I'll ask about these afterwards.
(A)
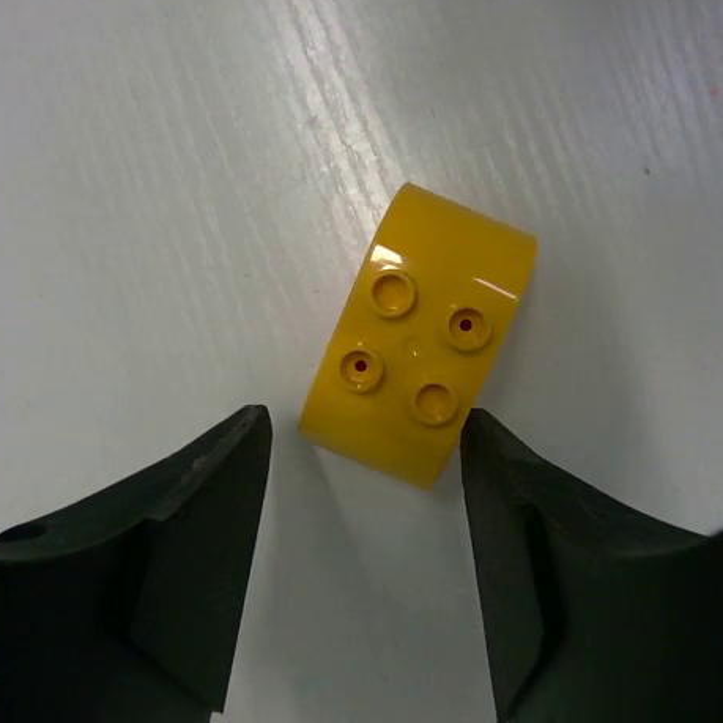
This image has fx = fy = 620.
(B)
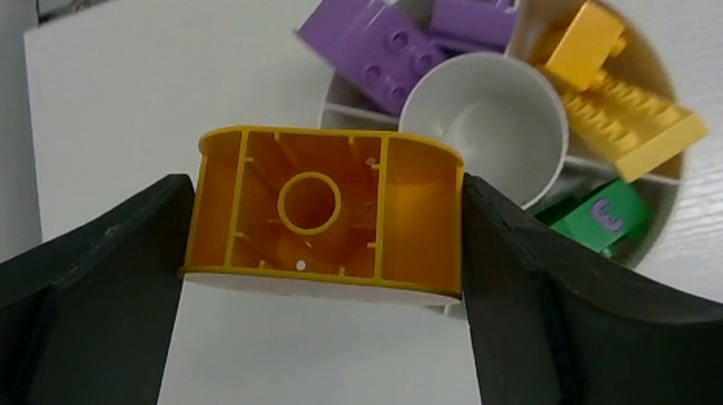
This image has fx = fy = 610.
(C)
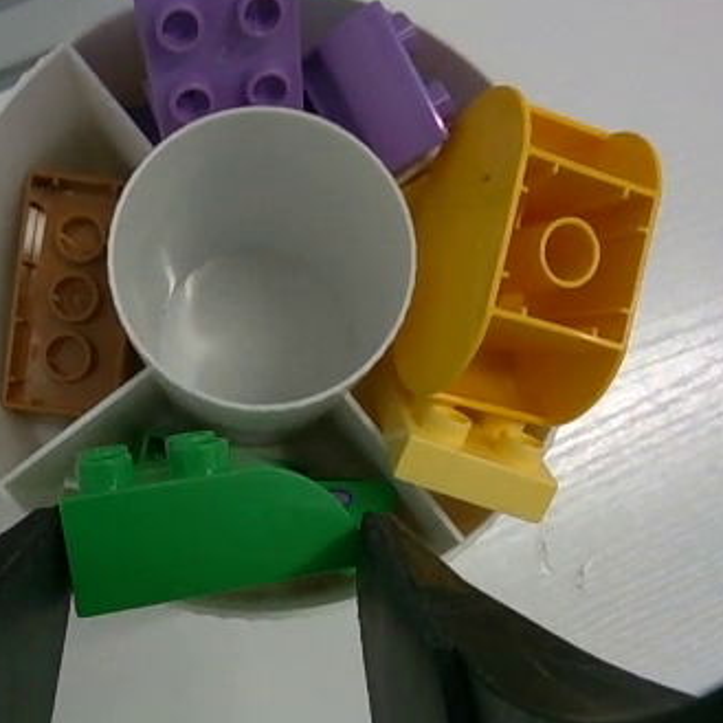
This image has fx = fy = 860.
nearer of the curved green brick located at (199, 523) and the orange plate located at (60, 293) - the curved green brick
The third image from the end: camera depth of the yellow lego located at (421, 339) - 12.5 centimeters
